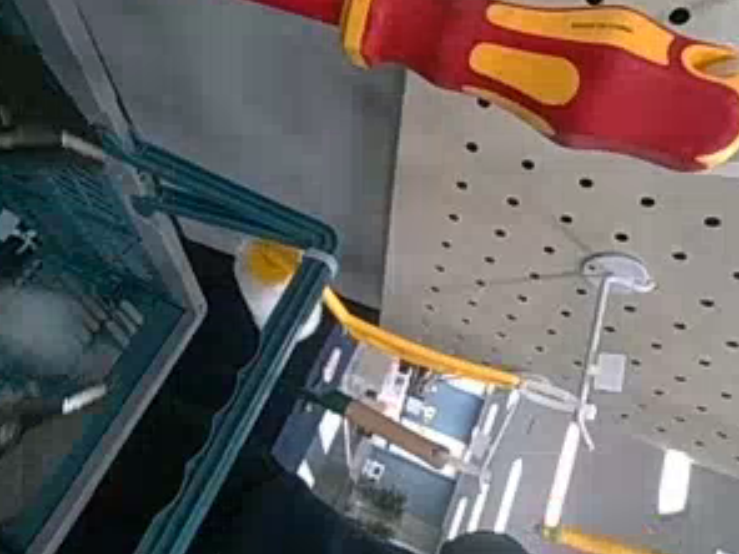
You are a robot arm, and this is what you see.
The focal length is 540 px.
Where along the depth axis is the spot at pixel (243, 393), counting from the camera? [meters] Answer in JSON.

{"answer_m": 0.204}

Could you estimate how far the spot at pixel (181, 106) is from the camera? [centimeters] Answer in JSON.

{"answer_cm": 41.0}

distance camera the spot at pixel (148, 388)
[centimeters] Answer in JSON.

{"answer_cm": 35.3}

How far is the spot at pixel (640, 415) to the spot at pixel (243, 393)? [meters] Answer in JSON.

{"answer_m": 0.355}

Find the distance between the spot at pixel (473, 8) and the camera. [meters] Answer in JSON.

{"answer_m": 0.133}

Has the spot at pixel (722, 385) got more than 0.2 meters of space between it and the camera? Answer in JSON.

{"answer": true}

